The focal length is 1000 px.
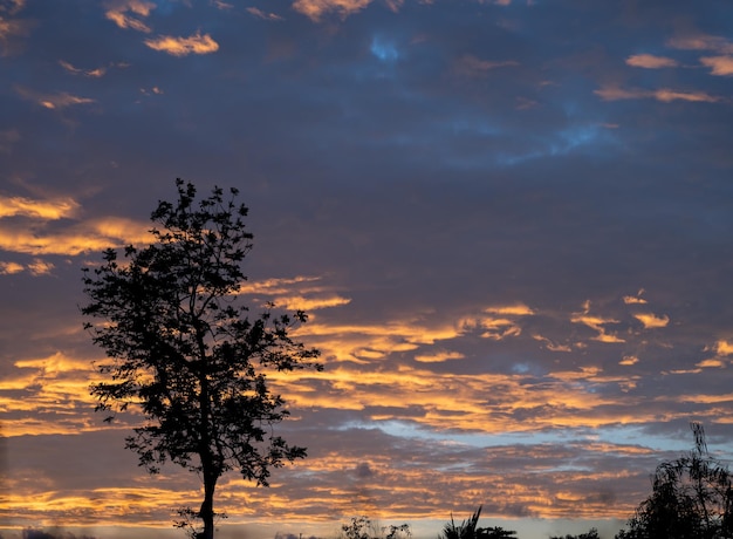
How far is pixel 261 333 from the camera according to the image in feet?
184

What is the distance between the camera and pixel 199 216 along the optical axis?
5628 centimetres

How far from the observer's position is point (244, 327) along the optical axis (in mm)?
55938

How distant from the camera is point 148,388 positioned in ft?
179

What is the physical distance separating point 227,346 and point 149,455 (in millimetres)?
7319

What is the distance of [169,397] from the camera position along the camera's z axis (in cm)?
5469

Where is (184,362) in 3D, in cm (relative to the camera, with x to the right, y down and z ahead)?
(-997, 510, 5478)

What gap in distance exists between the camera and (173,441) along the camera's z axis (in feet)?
179

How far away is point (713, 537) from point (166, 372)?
29.3m

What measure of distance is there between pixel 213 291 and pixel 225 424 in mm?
7498

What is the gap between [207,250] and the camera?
2213 inches

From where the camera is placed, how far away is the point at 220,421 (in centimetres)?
5444

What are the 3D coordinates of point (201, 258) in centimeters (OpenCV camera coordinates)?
(-924, -62, 5619)

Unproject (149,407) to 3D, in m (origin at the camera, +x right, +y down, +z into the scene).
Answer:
(-11.80, 7.47, 54.34)

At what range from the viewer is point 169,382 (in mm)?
54781
